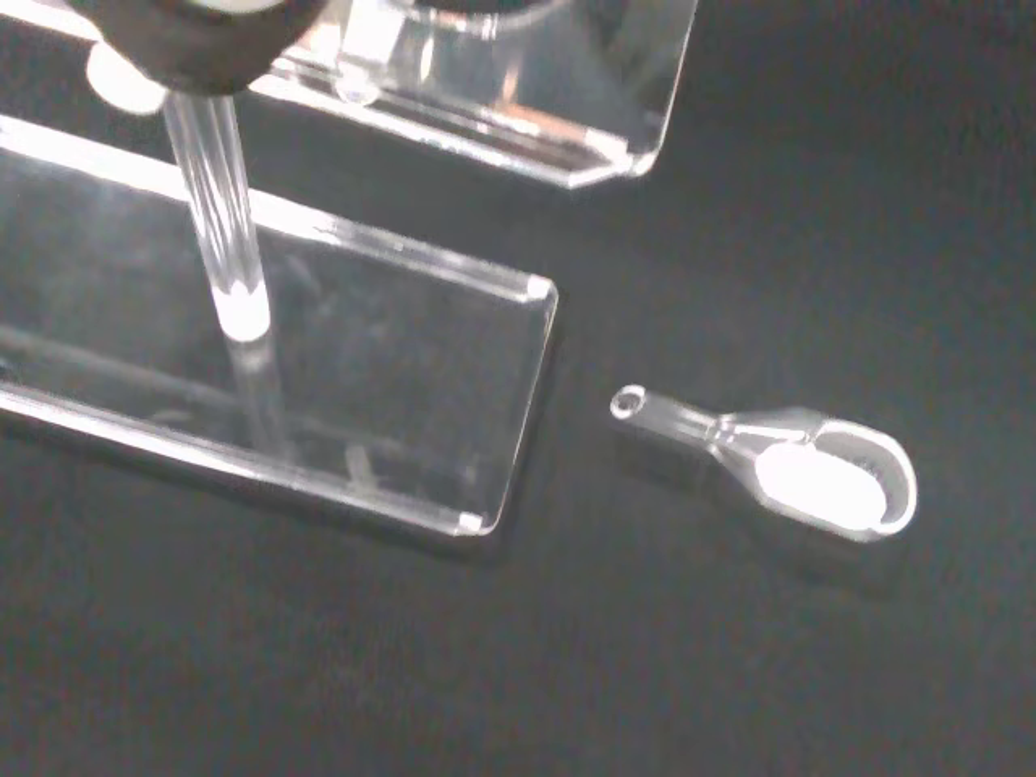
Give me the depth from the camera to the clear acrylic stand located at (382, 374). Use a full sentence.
The distance from the camera to the clear acrylic stand located at (382, 374) comes out to 33.6 centimetres.

